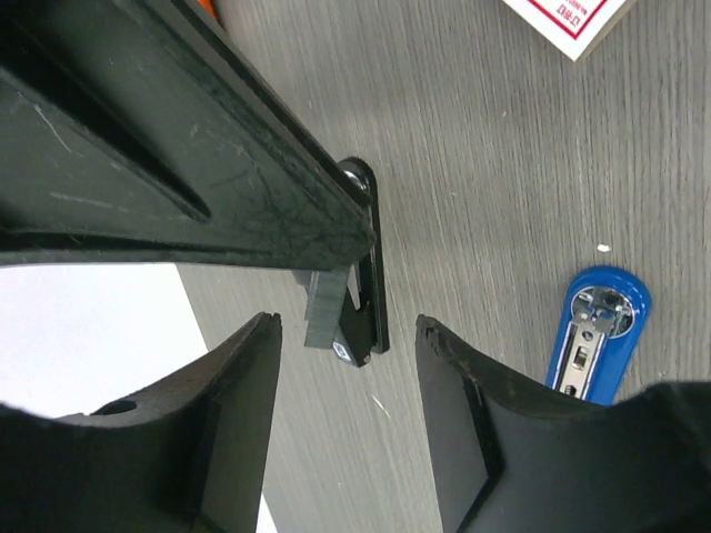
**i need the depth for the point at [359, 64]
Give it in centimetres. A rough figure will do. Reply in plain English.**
About 26 centimetres from the camera.

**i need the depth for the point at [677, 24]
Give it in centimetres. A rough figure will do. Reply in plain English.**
About 16 centimetres from the camera.

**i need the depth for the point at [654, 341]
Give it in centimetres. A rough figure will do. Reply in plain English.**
About 21 centimetres from the camera.

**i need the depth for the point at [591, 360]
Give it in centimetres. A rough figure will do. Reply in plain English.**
About 21 centimetres from the camera.

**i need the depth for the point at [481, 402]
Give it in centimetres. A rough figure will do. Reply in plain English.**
About 8 centimetres from the camera.

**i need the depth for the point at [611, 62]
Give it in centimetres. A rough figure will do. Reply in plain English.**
About 18 centimetres from the camera.

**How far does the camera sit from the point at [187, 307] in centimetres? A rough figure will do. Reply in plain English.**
The point at [187, 307] sits about 61 centimetres away.

